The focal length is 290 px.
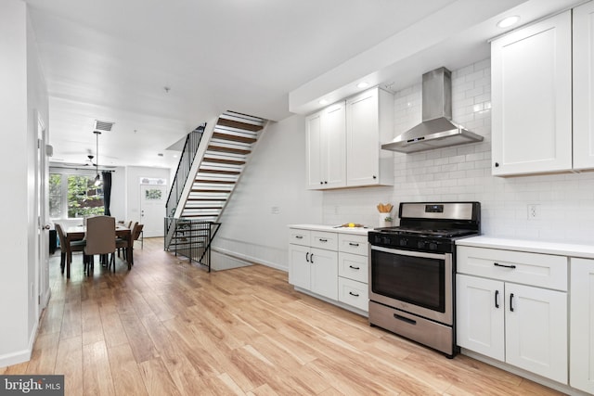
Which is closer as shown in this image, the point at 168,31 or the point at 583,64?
the point at 583,64

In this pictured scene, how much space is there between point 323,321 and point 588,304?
2031mm

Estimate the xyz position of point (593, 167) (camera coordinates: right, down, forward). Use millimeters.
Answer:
(1919, -198, 1845)

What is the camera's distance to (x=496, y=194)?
2.55m

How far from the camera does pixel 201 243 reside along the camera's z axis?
22.7ft

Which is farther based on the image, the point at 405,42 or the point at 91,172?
the point at 91,172

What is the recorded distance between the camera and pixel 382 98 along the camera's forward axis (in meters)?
3.25

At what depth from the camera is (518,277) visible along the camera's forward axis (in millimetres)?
1950

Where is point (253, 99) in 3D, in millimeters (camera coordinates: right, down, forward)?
(-646, -1472, 4266)

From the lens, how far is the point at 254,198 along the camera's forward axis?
6148 mm

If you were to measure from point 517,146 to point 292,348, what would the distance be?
94.1 inches

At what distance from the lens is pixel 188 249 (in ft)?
21.0

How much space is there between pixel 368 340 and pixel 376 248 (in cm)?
83

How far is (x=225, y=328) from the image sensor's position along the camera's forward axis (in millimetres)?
2770

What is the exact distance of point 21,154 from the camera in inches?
86.9

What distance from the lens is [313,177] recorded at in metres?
4.03

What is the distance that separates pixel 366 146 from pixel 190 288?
3.09m

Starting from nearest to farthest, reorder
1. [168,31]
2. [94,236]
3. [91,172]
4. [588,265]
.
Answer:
[588,265] < [168,31] < [94,236] < [91,172]

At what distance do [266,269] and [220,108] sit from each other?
2.94 m

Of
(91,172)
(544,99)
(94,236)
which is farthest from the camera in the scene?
(91,172)

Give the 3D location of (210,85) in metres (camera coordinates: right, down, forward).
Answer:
(-1.15, -1.49, 3.77)

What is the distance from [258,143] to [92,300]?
3.85 meters

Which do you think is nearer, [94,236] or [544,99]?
[544,99]
